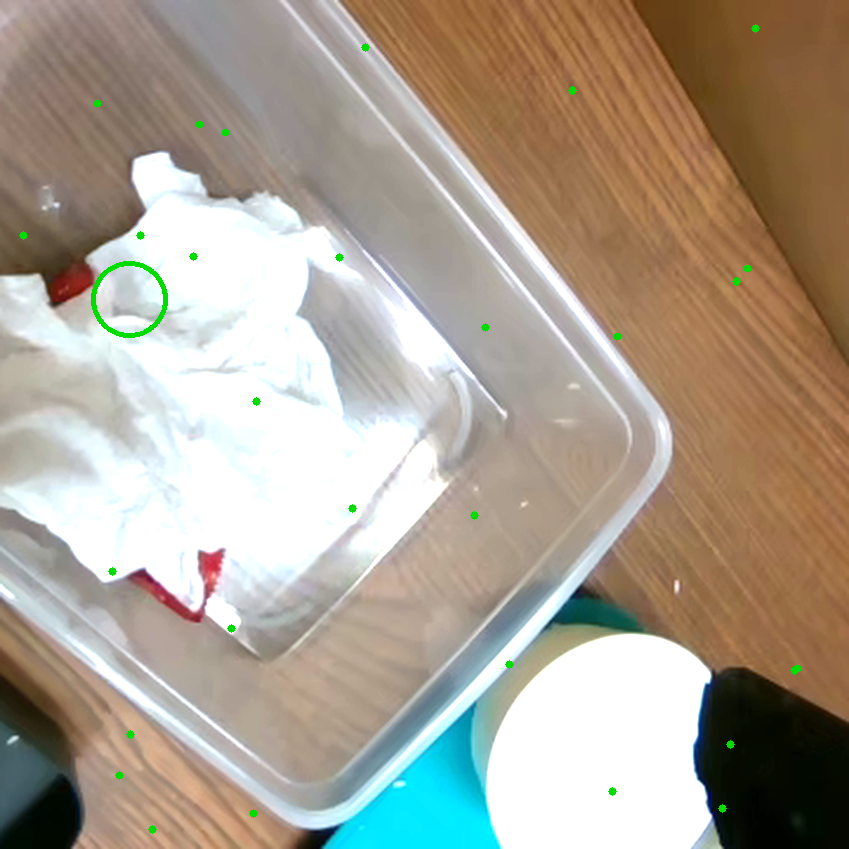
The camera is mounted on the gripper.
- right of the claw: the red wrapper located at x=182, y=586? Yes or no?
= No
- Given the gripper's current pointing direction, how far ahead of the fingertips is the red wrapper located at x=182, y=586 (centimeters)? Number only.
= 15.2
